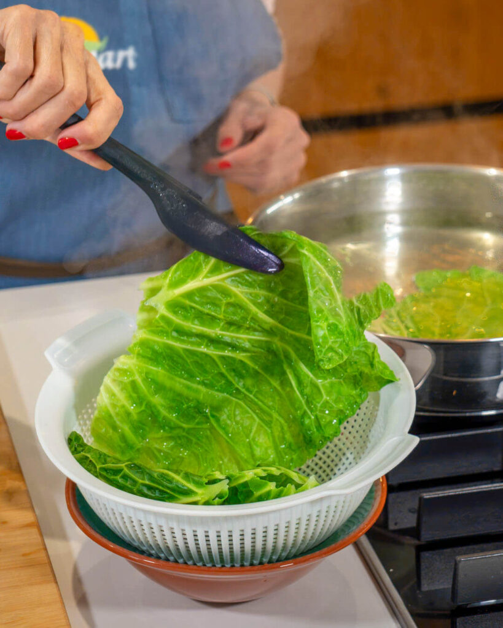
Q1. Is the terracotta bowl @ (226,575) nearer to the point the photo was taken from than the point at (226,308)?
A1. Yes.

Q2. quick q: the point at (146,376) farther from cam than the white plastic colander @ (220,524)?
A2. Yes.

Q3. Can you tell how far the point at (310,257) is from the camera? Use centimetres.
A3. The camera is 71.7 centimetres from the point at (310,257).

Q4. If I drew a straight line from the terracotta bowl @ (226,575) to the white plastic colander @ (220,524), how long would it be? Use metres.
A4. Around 0.036 metres, point to point.

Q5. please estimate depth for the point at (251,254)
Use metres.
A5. It's roughly 0.733 metres from the lens.

